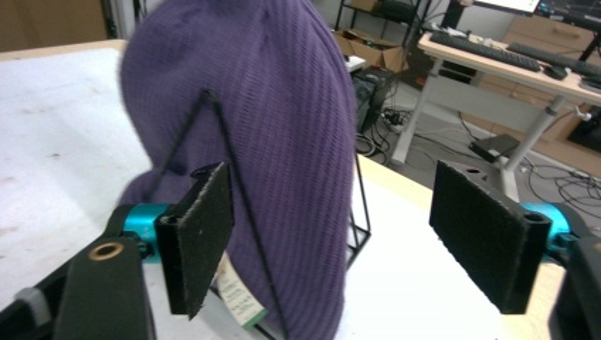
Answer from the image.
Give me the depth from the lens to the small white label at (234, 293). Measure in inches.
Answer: Approximately 9 inches
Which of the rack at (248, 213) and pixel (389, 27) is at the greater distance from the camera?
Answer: Pixel (389, 27)
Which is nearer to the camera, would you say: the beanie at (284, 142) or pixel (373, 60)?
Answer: The beanie at (284, 142)
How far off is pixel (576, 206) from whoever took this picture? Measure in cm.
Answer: Approximately 164 centimeters
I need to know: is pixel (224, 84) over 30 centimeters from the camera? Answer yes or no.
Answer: No
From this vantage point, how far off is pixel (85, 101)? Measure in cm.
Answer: Approximately 46 centimeters
